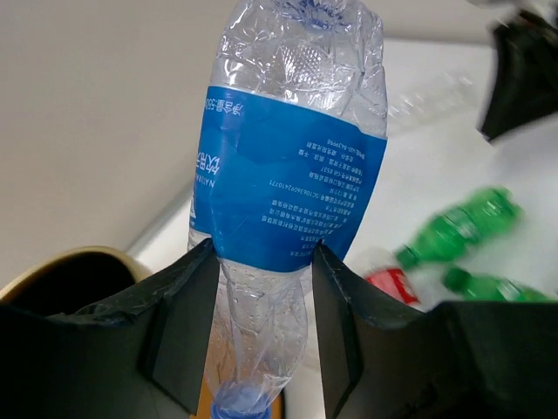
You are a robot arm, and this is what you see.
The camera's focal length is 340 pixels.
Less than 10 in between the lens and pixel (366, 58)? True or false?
true
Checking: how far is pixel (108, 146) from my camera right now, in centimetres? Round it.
61 cm
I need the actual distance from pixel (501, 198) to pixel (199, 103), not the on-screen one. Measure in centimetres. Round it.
56 cm
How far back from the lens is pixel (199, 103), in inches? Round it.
28 in
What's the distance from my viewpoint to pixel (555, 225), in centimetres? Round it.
43 cm
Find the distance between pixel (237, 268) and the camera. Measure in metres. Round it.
0.13 m
